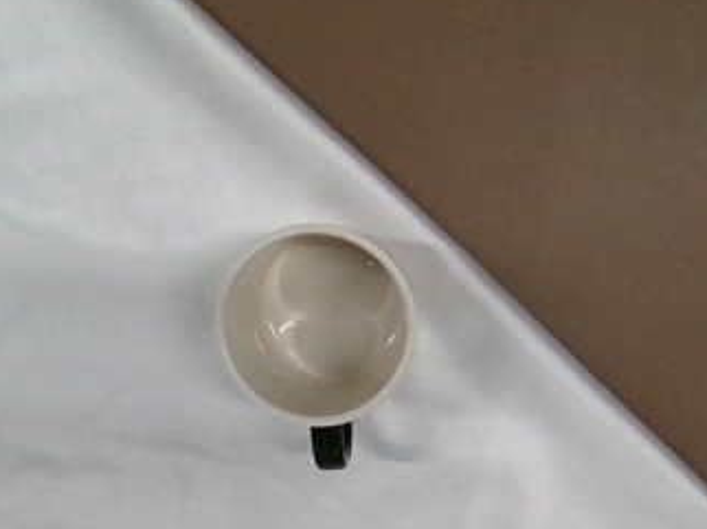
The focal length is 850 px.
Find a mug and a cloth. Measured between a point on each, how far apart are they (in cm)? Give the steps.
Mug: pixel (319, 321), depth ≈ 46.8 cm
Cloth: pixel (42, 304), depth ≈ 47.3 cm
Offset across the image ≈ 15.6 cm
Depth offset = 47.3 - 46.8 = 0.5 cm
Distance = sqrt(offset across the image^2 + depth offset^2) = sqrt(15.6^2 + 0.5^2) = 15.6 cm
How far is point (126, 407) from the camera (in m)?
0.484
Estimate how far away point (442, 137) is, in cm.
44.5
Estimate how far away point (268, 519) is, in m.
0.495
